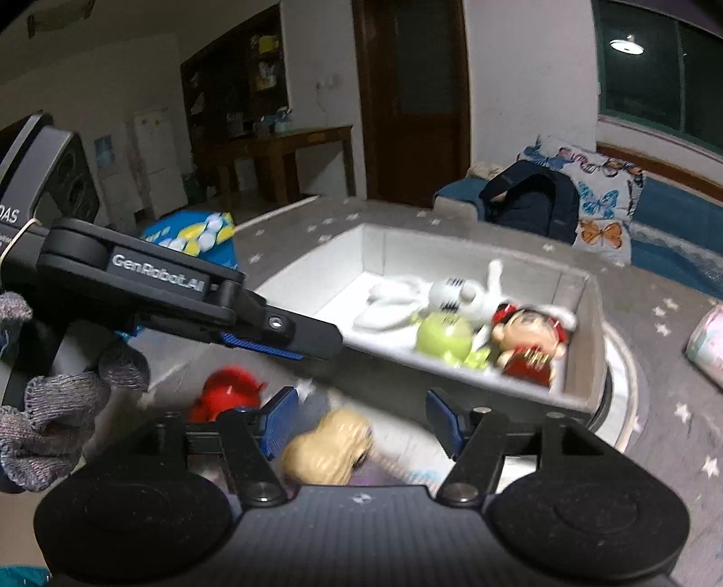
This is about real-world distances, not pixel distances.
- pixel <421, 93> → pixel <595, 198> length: 5 feet
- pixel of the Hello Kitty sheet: not visible
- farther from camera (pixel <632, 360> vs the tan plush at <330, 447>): pixel <632, 360>
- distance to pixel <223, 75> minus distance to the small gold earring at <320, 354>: can't see any small gold earring
